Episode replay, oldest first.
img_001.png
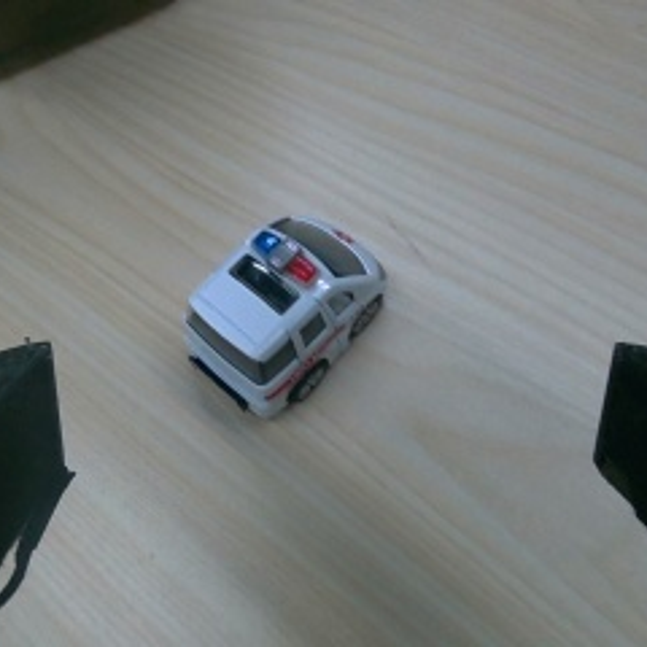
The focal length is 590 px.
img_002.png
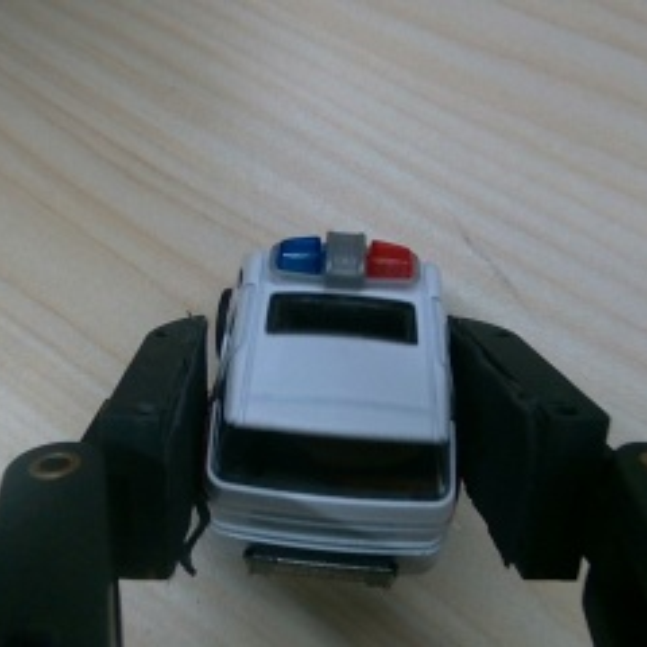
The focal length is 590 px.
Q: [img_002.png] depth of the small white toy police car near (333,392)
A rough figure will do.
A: Roughly 8 centimeters from the viewpoint.
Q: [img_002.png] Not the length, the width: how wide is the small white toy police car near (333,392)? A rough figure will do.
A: Probably around 3 centimeters.
